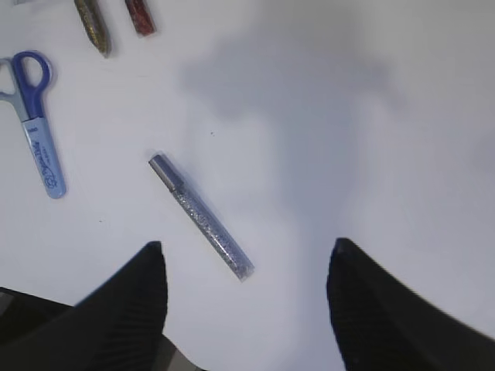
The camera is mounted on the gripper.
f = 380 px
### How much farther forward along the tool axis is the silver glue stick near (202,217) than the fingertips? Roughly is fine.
7 in

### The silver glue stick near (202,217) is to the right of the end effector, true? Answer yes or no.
no

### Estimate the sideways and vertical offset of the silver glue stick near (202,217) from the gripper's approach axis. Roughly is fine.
1 in to the left, 4 in down

